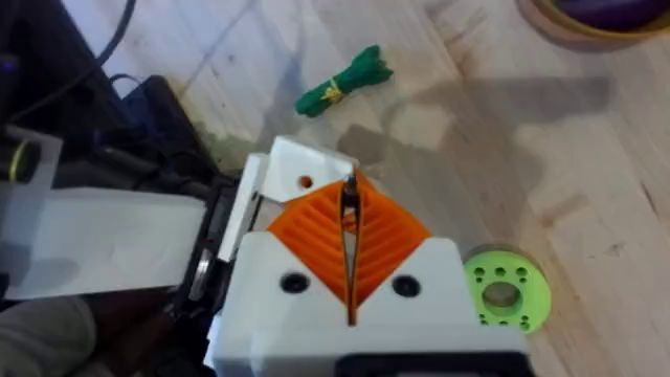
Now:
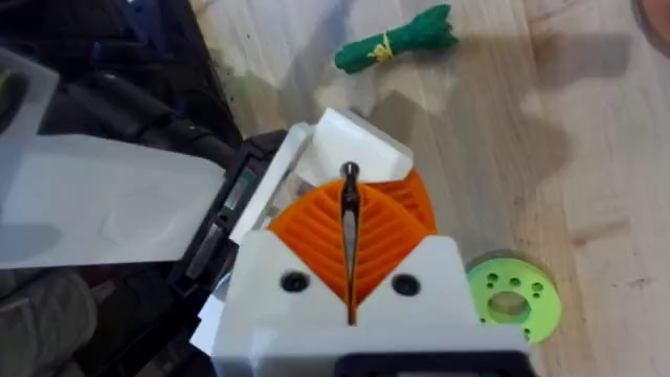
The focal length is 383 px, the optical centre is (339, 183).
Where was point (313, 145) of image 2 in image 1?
[271, 168]
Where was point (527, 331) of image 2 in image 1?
[525, 318]
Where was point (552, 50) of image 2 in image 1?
[471, 62]
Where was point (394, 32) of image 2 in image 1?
[338, 76]
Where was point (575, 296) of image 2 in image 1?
[560, 276]
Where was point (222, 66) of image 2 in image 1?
[206, 134]
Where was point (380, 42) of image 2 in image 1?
[329, 85]
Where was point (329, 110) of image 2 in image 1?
[278, 138]
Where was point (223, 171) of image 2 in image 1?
[203, 202]
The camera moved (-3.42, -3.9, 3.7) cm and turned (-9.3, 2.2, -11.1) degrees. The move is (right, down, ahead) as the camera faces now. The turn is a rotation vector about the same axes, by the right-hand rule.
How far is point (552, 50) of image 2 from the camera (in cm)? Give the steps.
In image 1: (471, 62)
Lens distortion: small
Without the rotation = (471, 62) rotated by (9.3, -2.2, 11.1) degrees = (490, 21)
Shift in x = 490 - 552 = -62 px
Pixels from centre = 490 - 339 = 151 px
Depth = (focal length * move right - pixels from centre * move ahead) / shift = (383 * (-3.42) - 151 * 3.7) / (-62) = (-1309.86 - 558.7) / (-62) = -1868.56 / (-62) = 30.1 cm
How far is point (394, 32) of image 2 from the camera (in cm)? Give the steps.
In image 1: (338, 76)
Lens distortion: small
Without the rotation = (338, 76) rotated by (9.3, -2.2, 11.1) degrees = (351, 6)
Shift in x = 351 - 394 = -43 px
Pixels from centre = 351 - 339 = 12 px
Depth = (focal length * move right - pixels from centre * move ahead) / shift = (383 * (-3.42) - 12 * 3.7) / (-43) = (-1309.86 - 44.4) / (-43) = -1354.26 / (-43) = 31.5 cm
